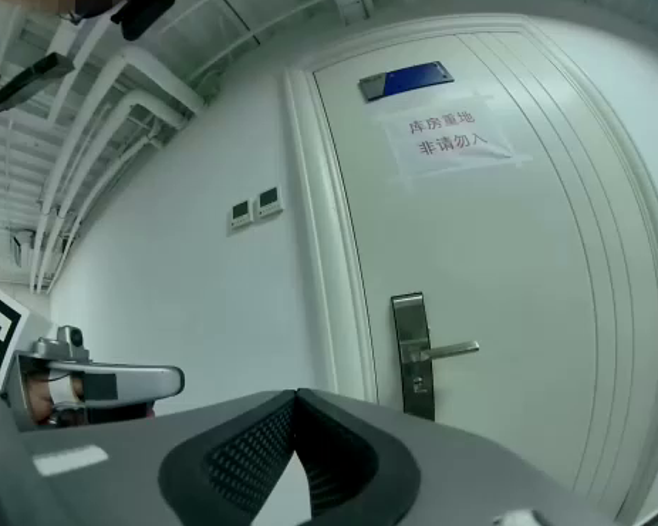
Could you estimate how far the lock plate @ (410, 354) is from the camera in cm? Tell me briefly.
The lock plate @ (410, 354) sits about 45 centimeters away.
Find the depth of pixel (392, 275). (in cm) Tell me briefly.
Depth: 50 centimeters.
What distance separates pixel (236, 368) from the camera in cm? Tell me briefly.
Approximately 58 centimeters.
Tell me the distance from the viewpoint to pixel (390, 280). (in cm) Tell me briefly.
It's roughly 50 centimeters from the lens.
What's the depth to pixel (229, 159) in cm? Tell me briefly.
Maybe 74 centimeters.
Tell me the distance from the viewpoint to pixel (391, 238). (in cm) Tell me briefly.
About 52 centimeters from the camera.
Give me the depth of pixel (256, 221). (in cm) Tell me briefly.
Roughly 64 centimeters.
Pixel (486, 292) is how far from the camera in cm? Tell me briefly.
Roughly 43 centimeters from the viewpoint.
